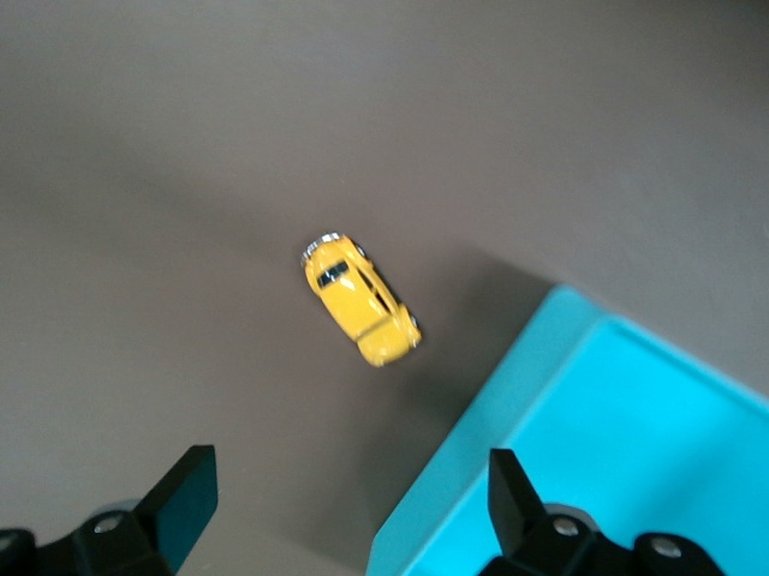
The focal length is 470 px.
[request] Is the fingertip distance to the yellow beetle car at (380,324) shorter than 0.1 metres? (Y/N)
[reply] N.
